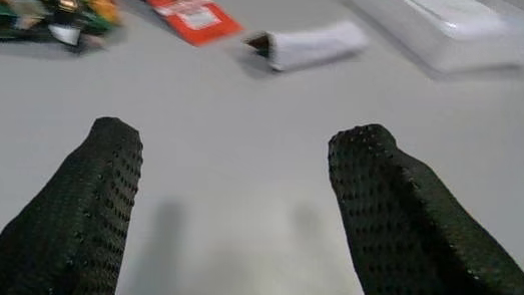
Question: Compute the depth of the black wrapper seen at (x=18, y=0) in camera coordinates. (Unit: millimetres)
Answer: 246 millimetres

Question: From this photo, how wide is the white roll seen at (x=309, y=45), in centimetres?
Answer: 2.4 centimetres

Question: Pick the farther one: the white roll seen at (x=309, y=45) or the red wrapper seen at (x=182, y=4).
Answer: the red wrapper

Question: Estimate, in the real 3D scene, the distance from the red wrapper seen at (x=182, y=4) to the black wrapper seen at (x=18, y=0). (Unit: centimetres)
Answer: 12.1 centimetres

